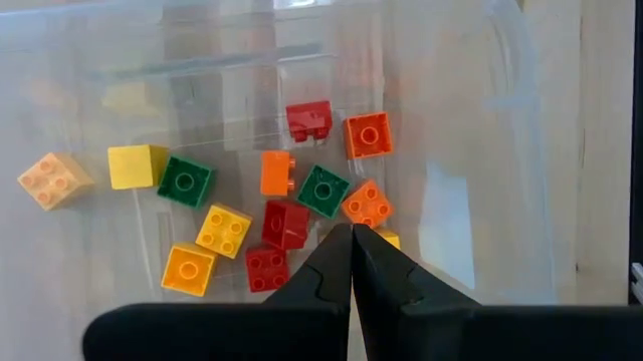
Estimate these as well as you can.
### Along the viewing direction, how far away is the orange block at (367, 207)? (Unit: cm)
It's roughly 25.2 cm from the lens.

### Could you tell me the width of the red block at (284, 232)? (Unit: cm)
Best guess: 3.6 cm.

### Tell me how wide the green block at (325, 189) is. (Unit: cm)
roughly 3.2 cm

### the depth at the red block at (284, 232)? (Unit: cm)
The depth is 24.6 cm.

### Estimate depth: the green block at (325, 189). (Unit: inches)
10.0 in.

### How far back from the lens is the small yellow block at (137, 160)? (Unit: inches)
It's about 9.0 in away.

